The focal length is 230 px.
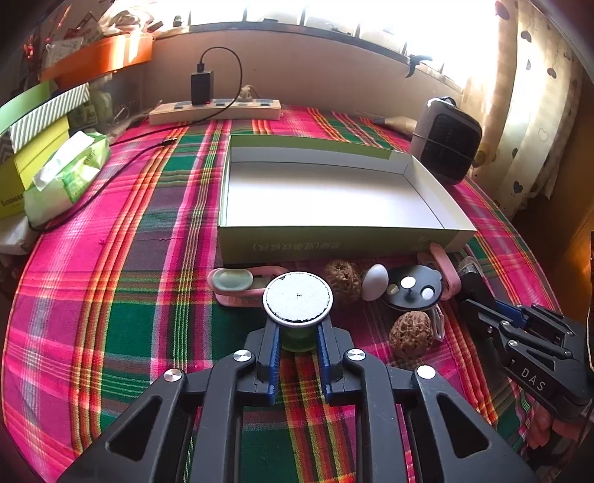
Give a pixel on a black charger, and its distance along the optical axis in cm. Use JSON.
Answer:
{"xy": [202, 88], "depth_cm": 30.9}

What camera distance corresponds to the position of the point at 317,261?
0.547 ft

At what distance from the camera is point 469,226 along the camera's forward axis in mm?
188

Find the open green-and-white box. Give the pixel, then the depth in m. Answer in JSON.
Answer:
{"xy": [334, 243], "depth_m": 0.155}

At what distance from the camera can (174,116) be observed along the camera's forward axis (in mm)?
319

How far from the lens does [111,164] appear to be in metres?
0.216

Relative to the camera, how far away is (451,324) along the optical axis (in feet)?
0.487

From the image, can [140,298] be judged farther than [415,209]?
No

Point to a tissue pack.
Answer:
(67, 175)

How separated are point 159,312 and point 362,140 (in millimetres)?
403

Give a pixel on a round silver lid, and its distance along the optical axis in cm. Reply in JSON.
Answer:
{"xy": [298, 301], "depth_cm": 10.9}

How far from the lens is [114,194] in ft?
0.600

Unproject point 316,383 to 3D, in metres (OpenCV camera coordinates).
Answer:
(0.011, 0.073, 0.112)

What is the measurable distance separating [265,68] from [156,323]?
0.565m

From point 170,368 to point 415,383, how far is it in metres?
0.121

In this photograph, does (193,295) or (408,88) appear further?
(408,88)

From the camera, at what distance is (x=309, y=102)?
0.488 meters

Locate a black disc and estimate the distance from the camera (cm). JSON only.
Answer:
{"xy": [412, 288], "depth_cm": 14.2}

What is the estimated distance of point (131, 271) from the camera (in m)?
0.135

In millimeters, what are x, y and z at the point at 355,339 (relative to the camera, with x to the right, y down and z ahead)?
(37, 55, 133)

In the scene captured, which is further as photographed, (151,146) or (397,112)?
(397,112)

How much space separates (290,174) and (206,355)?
7.64 inches
